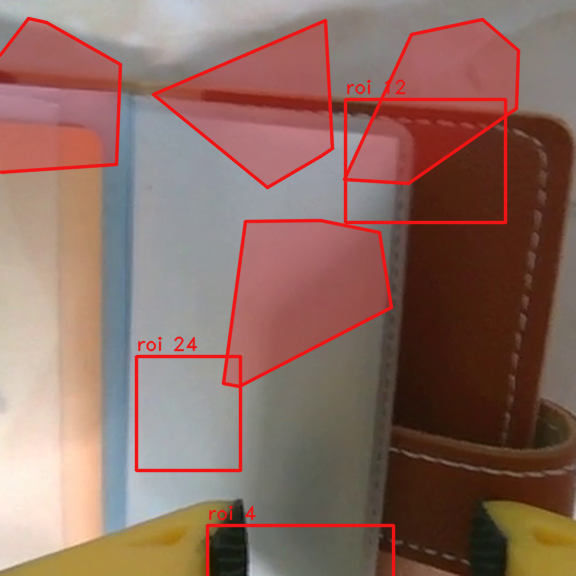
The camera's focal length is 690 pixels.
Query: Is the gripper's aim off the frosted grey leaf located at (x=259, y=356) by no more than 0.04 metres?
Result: Yes.
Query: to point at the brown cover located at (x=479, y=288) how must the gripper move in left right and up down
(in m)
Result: Right: 0.016 metres, up: 0.030 metres.
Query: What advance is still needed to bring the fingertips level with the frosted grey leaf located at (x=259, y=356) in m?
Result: 0.012 metres.
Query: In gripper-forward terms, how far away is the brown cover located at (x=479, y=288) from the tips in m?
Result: 0.014 metres.
